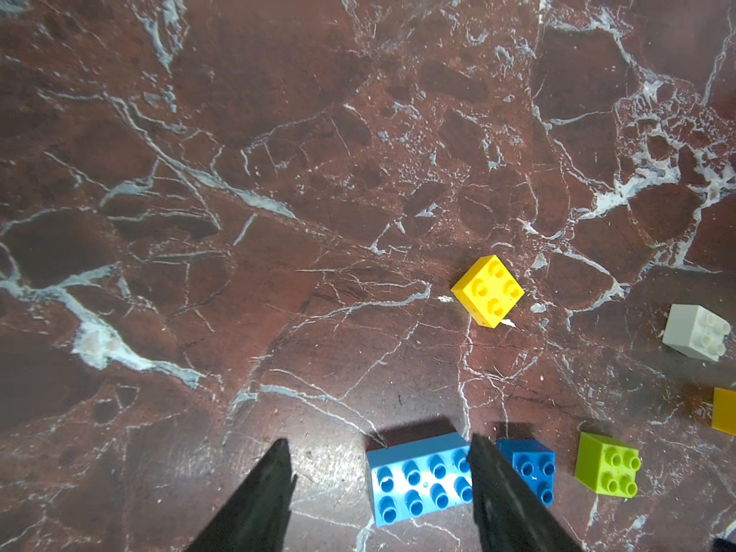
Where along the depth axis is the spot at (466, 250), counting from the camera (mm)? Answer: approx. 213mm
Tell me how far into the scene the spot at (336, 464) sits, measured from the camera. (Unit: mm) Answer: approx. 192mm
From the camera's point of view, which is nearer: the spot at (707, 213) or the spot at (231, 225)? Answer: the spot at (231, 225)
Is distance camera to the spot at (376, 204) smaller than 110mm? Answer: no
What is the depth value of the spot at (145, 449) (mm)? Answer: approx. 175mm
